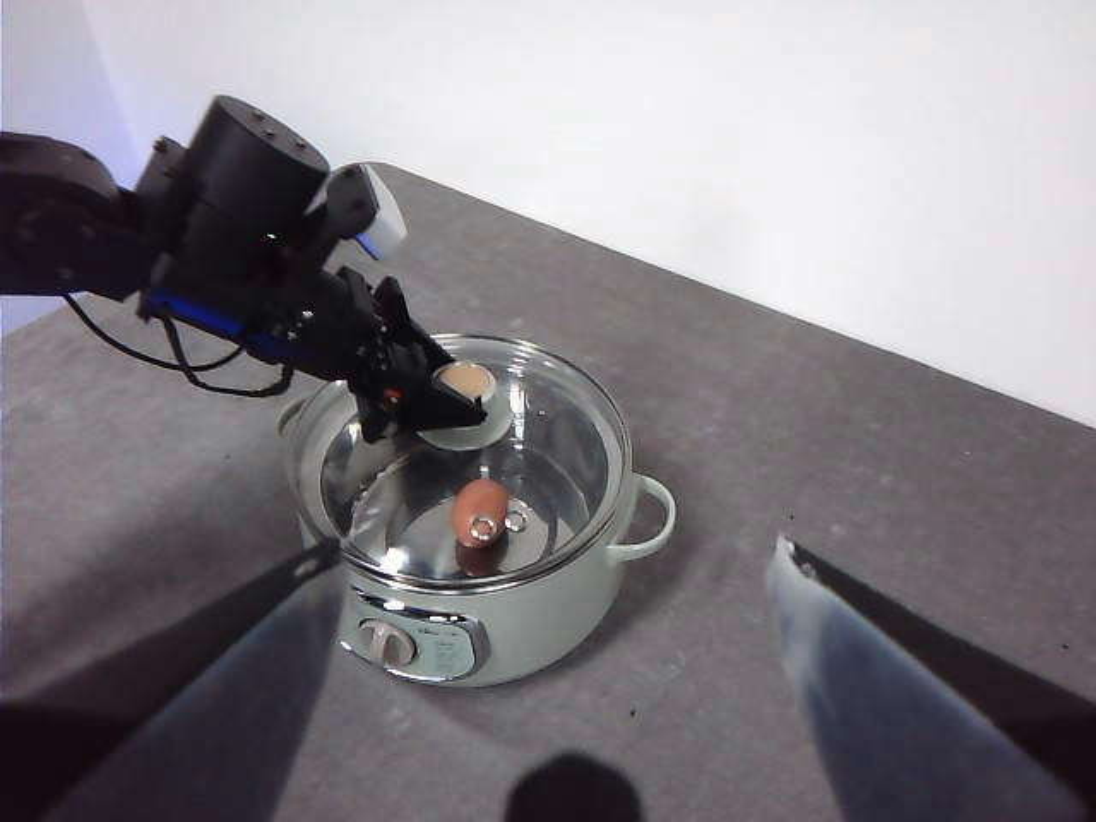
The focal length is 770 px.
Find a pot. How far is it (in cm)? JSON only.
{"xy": [514, 634], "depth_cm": 50.4}
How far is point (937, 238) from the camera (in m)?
0.756
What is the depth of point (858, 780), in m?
0.102
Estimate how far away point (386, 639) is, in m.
0.484
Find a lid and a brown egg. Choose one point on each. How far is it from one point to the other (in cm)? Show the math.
Lid: at (565, 446), depth ≈ 61.6 cm
Brown egg: at (482, 509), depth ≈ 56.6 cm
Offset across the image ≈ 7.6 cm
Depth offset = 61.6 - 56.6 = 5.0 cm
Straight-line distance = √(offset across the image² + depth offset²) = √(7.6² + 5.0²) = 9.1 cm
